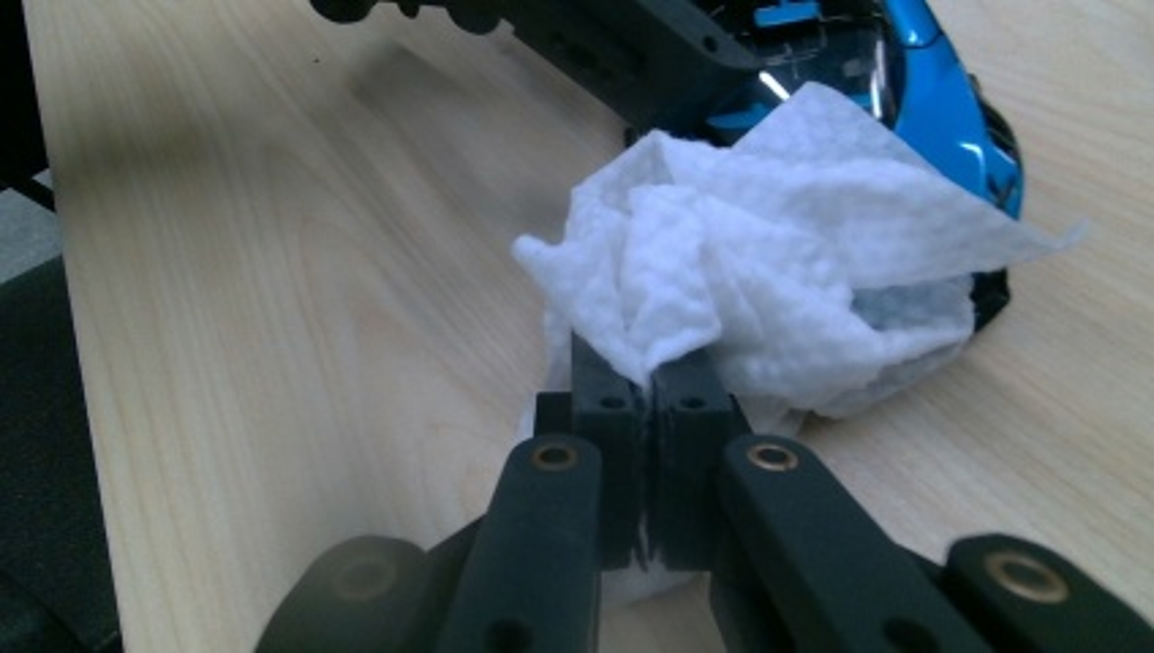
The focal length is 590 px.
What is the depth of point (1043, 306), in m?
0.107
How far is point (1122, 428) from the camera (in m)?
0.095
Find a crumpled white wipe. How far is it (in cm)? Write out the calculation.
Location: (763, 273)
Opposite edges: (547, 334), (984, 201)
Span in the image = √((984 − 547)² + (334 − 201)²) = 457 px
Physical span ≈ 6.3 cm
Depth = focal length × physical span ÷ span in the image = 590 × 6.3 ÷ 457 = 8.1 cm
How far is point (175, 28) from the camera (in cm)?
24.7
